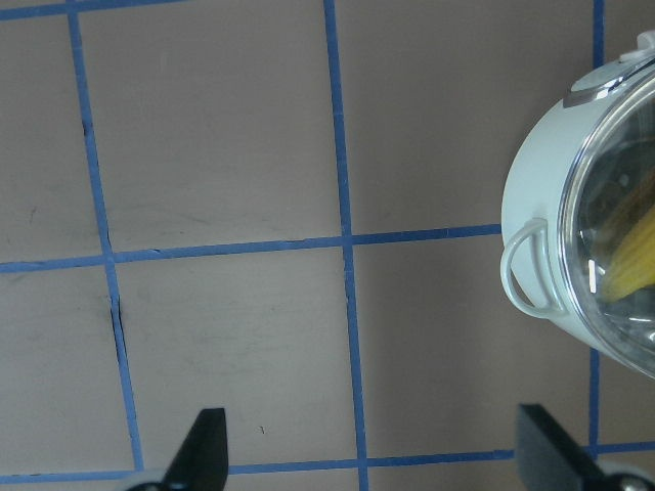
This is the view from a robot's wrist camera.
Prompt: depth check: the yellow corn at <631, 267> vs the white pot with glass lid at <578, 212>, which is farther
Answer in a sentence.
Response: Checking the yellow corn at <631, 267> against the white pot with glass lid at <578, 212>, the farther from the camera turns out to be the yellow corn.

